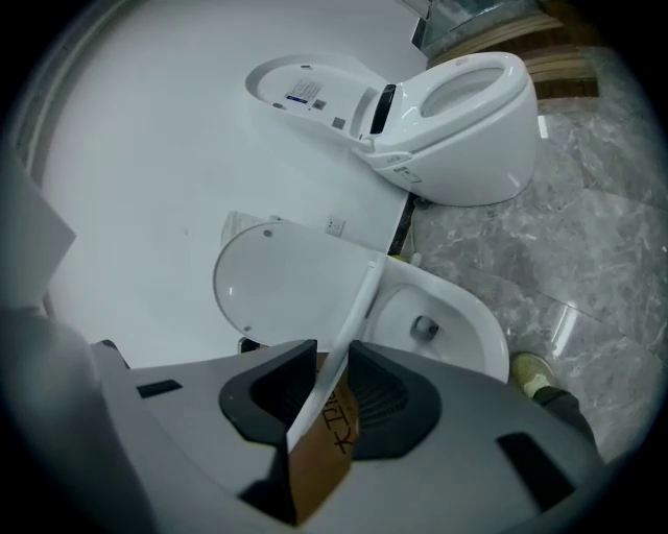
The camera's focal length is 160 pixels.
Along the camera's viewing axis, the surface at (307, 134) is 54.1 centimeters out.
Between the surface at (351, 239) and the surface at (365, 132), the one closer to the camera is the surface at (365, 132).
The estimated distance from the surface at (374, 169) to the surface at (333, 294) is 55.8 centimeters.
Relative to the camera, the surface at (333, 294) sits at a depth of 41.5 centimeters.
Weighing the surface at (435, 240) against the surface at (256, 246) for camera distance, the nearer is the surface at (256, 246).
